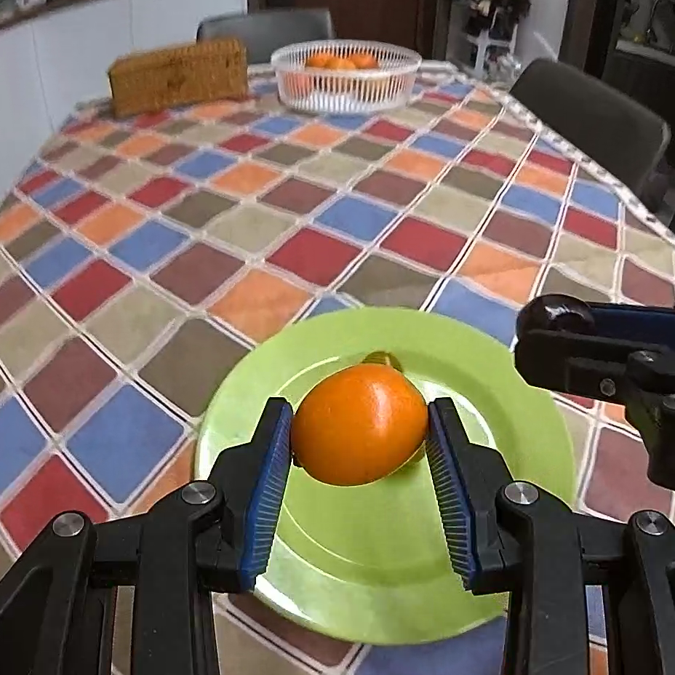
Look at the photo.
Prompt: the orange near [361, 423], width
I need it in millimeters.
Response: approximately 35 mm

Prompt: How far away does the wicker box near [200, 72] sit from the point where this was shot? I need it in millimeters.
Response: approximately 668 mm

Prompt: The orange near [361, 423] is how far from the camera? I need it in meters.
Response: approximately 0.101 m

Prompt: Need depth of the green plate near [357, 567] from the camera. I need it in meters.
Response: approximately 0.198 m

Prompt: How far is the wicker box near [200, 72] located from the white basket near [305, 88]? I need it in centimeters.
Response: approximately 19.3 cm

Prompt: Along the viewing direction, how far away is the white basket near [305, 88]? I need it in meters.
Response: approximately 0.666 m

